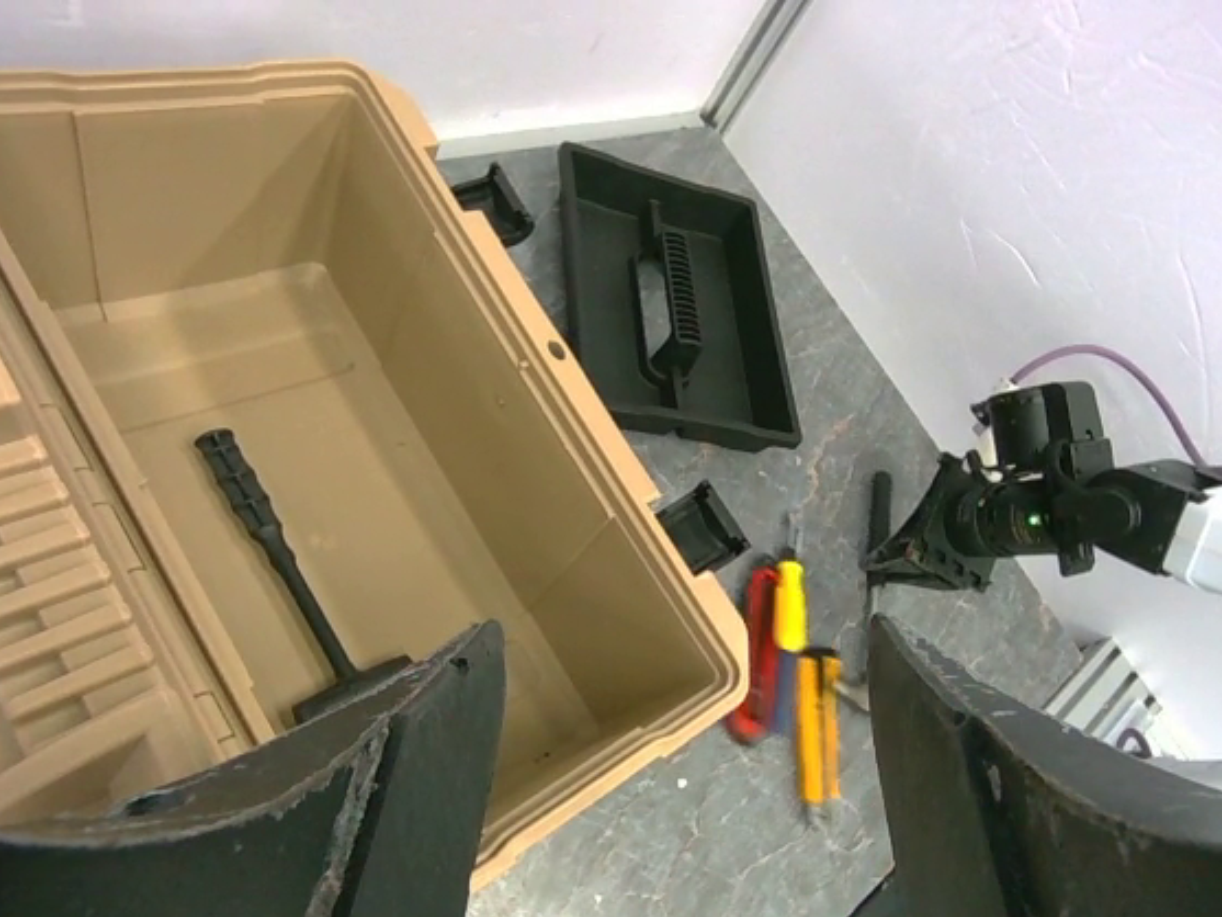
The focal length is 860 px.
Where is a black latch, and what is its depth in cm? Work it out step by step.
Location: (698, 525)
Opposite edges: (682, 498), (725, 563)
Apparent size = sqrt((725 - 682)^2 + (563 - 498)^2) = 78 px
Physical size ≈ 4.9 cm
Distance from the camera = focal length * physical size / apparent size = 860 * 4.9 / 78 = 54.0 cm
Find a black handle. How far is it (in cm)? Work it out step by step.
Location: (231, 470)
Opposite edges: (209, 430), (345, 676)
Apparent size = sqrt((345 - 209)^2 + (676 - 430)^2) = 281 px
Physical size ≈ 18.0 cm
Distance from the camera = focal length * physical size / apparent size = 860 * 18.0 / 281 = 55.1 cm
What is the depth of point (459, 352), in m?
0.532
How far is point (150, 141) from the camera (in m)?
0.465
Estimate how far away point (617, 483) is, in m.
0.477
